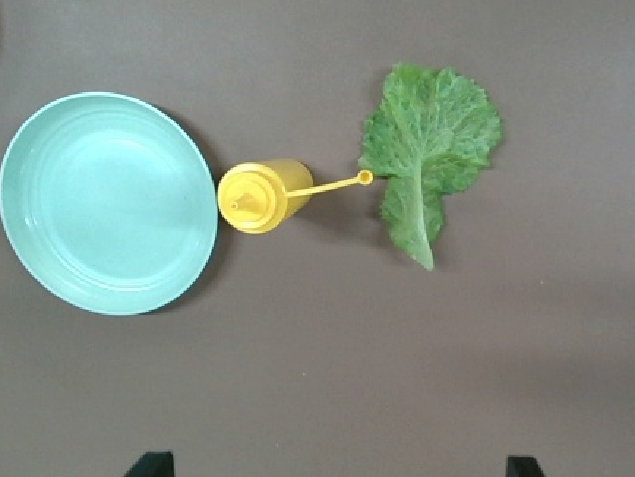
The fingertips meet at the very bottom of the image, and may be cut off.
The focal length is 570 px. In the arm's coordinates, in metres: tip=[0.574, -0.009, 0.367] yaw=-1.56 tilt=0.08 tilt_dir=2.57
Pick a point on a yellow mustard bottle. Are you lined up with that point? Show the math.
Yellow mustard bottle: pixel (262, 195)
Going straight down, the gripper lands at: (383, 256)
Offset right in the picture ≈ -0.073 m
Offset up in the picture ≈ 0.067 m
Picture right, in the arm's axes = (cos(yaw), sin(yaw)) = (cos(-1.56), sin(-1.56)) = (0.011, -1.000)
Picture up, in the arm's axes = (-sin(yaw), cos(yaw)) = (1.000, 0.011)
Move = offset right * picture right + offset up * picture up = -0.073 * (0.011, -1.000) + 0.067 * (1.000, 0.011) = (0.066, 0.074) m
New position = tip + move = (0.574, -0.009) + (0.066, 0.074) = (0.640, 0.065) m
Distance to move = sqrt(0.066^2 + 0.074^2) = 0.099 m
Lined up (within 0.02 m)? 0.099 >= 0.02, so no
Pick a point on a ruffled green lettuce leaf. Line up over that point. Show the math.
Ruffled green lettuce leaf: pixel (430, 158)
Going straight down, the gripper lands at: (383, 256)
Offset right in the picture ≈ 0.042 m
Offset up in the picture ≈ 0.089 m
Picture right, in the arm's axes = (cos(yaw), sin(yaw)) = (cos(-1.56), sin(-1.56)) = (0.011, -1.000)
Picture up, in the arm's axes = (-sin(yaw), cos(yaw)) = (1.000, 0.011)
Move = offset right * picture right + offset up * picture up = 0.042 * (0.011, -1.000) + 0.089 * (1.000, 0.011) = (0.089, -0.041) m
New position = tip + move = (0.574, -0.009) + (0.089, -0.041) = (0.663, -0.050) m
Distance to move = sqrt(0.089^2 + (-0.041)^2) = 0.098 m
Lined up already (within 0.02 m)? 0.098 >= 0.02, so no
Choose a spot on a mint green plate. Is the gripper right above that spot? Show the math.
Mint green plate: pixel (109, 202)
Going straight down, the gripper lands at: (383, 256)
Offset right in the picture ≈ -0.252 m
Offset up in the picture ≈ 0.054 m
Picture right, in the arm's axes = (cos(yaw), sin(yaw)) = (cos(-1.56), sin(-1.56)) = (0.011, -1.000)
Picture up, in the arm's axes = (-sin(yaw), cos(yaw)) = (1.000, 0.011)
Move = offset right * picture right + offset up * picture up = -0.252 * (0.011, -1.000) + 0.054 * (1.000, 0.011) = (0.051, 0.253) m
New position = tip + move = (0.574, -0.009) + (0.051, 0.253) = (0.625, 0.244) m
Distance to move = sqrt(0.051^2 + 0.253^2) = 0.258 m
Lined up (within 0.02 m)? 0.258 >= 0.02, so no
